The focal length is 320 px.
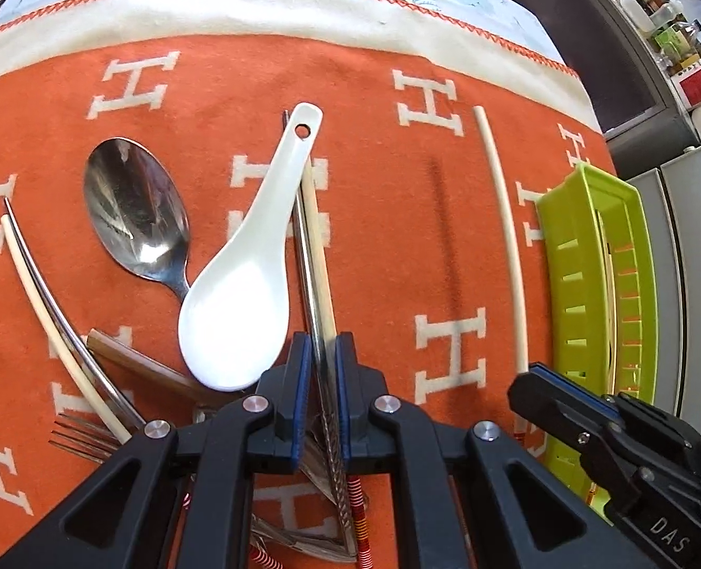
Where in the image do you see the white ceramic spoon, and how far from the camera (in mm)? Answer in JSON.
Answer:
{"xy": [240, 302], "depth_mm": 119}

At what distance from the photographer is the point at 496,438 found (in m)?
0.067

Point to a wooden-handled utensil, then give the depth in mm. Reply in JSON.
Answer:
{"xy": [135, 354], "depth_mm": 108}

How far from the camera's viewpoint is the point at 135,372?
10.9 cm

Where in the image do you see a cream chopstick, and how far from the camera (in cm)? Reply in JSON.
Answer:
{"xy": [316, 260], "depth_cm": 13.6}

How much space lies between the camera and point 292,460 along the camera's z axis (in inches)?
2.73

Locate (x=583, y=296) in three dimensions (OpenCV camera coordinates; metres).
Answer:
(0.142, 0.011, 0.160)

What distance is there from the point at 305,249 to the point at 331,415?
0.236ft

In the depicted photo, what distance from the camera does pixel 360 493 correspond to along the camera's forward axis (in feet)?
0.416

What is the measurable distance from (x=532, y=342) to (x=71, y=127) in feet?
0.967

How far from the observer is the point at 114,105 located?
11.4 cm

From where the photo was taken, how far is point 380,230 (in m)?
0.153

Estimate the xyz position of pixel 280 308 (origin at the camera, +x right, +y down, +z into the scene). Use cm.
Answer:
(-2.7, 1.0, 12.5)

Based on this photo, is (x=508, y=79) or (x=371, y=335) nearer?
(x=371, y=335)

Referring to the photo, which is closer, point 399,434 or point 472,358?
point 399,434

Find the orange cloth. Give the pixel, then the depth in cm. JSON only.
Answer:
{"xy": [387, 160], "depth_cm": 15.9}

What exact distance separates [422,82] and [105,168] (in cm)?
18.5

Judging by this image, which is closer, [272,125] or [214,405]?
[214,405]

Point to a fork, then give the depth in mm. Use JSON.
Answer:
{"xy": [93, 440], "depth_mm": 99}

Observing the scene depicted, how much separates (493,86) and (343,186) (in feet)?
0.538

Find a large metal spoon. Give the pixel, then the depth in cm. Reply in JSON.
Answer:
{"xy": [135, 207], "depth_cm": 10.3}

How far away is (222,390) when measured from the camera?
4.19 inches

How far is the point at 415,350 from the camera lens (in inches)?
6.00
